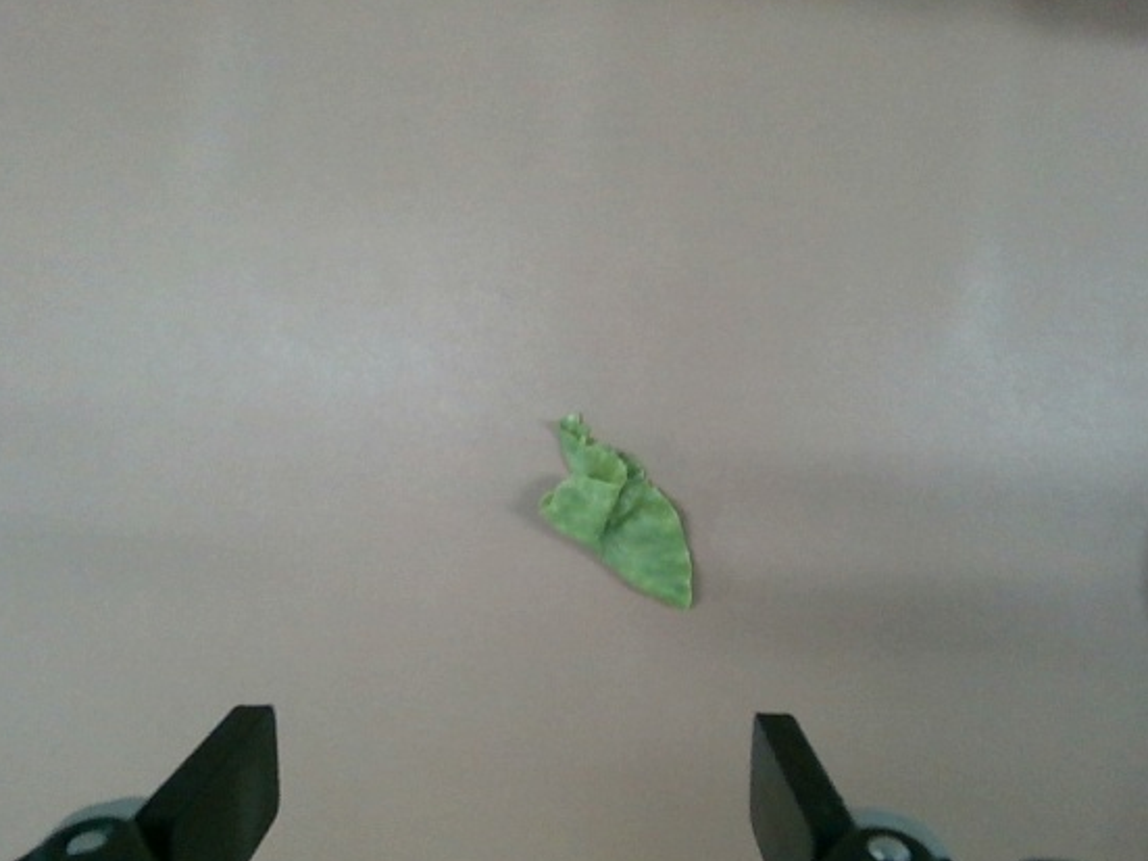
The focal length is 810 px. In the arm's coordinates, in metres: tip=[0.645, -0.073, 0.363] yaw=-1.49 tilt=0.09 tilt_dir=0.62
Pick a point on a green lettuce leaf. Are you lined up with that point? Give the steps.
Green lettuce leaf: pixel (609, 509)
Going straight down, the gripper lands at: (579, 537)
Error right in the picture ≈ 0.020 m
Error up in the picture ≈ 0.018 m
Picture right, in the arm's axes = (cos(yaw), sin(yaw)) = (cos(-1.49), sin(-1.49)) = (0.081, -0.997)
Picture up, in the arm's axes = (-sin(yaw), cos(yaw)) = (0.997, 0.081)
Move = error right · picture right + error up · picture up = 0.020 · (0.081, -0.997) + 0.018 · (0.997, 0.081) = (0.020, -0.018) m
New position = tip + move = (0.645, -0.073) + (0.020, -0.018) = (0.665, -0.091) m
Length of the move = √(0.020² + (-0.018)²) = 0.027 m
Lined up (within 0.02 m)? 0.027 ≥ 0.02, so no
